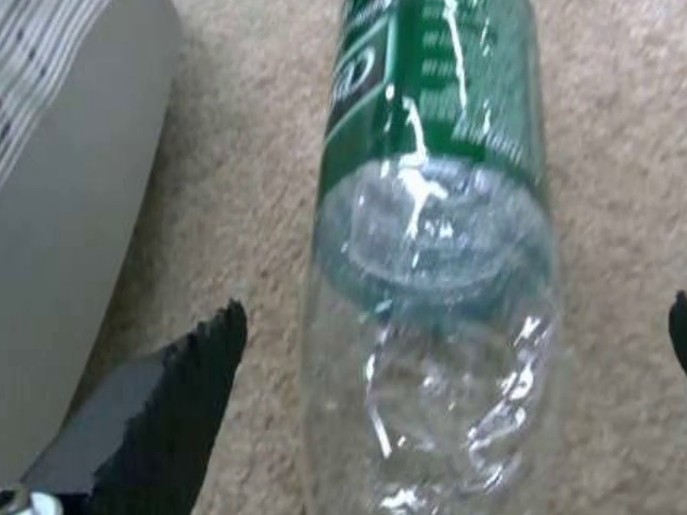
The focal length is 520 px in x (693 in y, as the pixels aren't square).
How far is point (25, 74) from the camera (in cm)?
12.9
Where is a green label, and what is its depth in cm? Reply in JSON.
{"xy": [437, 65], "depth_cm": 10.7}
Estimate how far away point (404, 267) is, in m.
0.101
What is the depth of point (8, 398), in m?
0.126
